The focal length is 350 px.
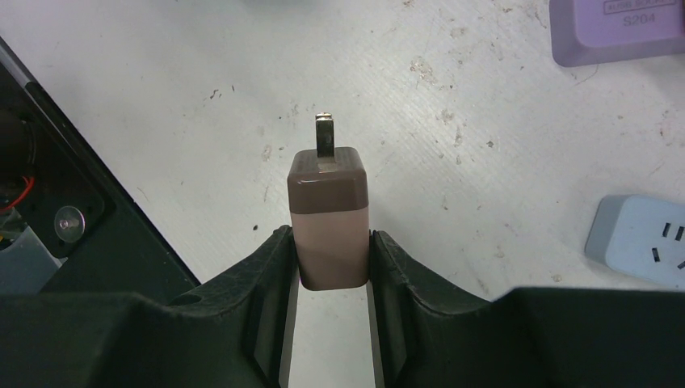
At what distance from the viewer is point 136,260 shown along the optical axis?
279 millimetres

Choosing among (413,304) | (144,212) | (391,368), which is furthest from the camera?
(144,212)

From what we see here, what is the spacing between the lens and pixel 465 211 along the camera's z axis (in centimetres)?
23.0

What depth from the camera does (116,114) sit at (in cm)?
28.3

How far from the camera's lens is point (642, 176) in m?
0.21

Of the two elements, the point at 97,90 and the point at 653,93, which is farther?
the point at 97,90

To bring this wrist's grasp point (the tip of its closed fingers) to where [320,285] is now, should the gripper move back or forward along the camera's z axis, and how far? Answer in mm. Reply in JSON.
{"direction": "back", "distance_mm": 23}

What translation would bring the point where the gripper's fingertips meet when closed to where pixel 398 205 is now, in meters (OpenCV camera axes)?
(0.043, -0.010, 0.089)

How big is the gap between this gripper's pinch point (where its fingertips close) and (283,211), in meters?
0.11

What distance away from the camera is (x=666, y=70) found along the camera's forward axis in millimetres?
206

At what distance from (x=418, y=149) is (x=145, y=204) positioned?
0.22 metres

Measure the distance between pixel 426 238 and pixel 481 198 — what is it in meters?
0.04

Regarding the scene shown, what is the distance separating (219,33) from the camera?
26.3 centimetres

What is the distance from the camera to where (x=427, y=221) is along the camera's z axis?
0.769ft

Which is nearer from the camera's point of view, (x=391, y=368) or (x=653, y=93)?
(x=391, y=368)

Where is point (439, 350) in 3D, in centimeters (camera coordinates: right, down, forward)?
(1.5, 2.3, 5.2)

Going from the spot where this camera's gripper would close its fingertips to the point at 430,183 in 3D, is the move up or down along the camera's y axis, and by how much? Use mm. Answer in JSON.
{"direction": "up", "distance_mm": 25}

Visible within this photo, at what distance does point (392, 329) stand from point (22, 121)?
341mm

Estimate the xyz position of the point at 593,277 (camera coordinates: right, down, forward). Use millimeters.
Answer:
(157, 52, 215)

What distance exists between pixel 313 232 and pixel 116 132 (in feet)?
0.81

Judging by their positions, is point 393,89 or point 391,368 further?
point 393,89

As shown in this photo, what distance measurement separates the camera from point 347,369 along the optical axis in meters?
0.25

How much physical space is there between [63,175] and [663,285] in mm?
416

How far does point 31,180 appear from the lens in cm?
28.6

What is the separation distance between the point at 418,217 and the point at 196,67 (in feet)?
0.66

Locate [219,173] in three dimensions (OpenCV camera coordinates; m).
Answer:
(-0.091, -0.015, 0.265)

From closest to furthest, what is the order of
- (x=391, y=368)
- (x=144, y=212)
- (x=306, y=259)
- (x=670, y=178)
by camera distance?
(x=391, y=368), (x=306, y=259), (x=670, y=178), (x=144, y=212)
